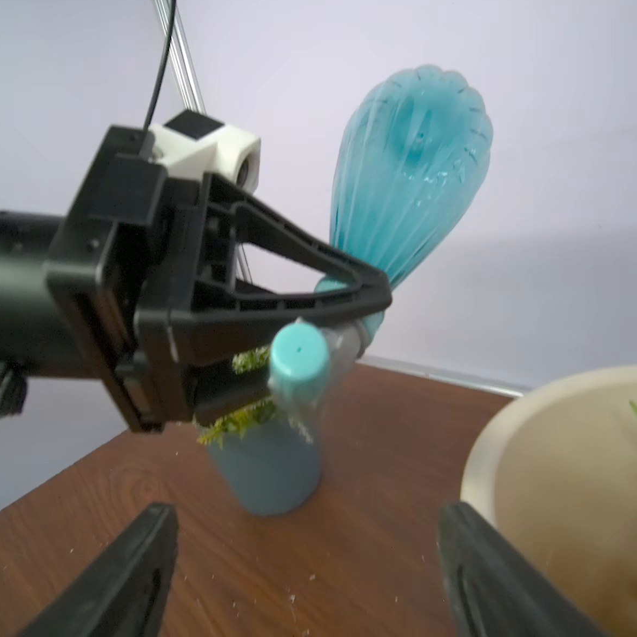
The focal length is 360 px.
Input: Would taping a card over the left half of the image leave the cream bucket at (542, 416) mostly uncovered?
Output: Yes
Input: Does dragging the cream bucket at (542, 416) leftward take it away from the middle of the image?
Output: No
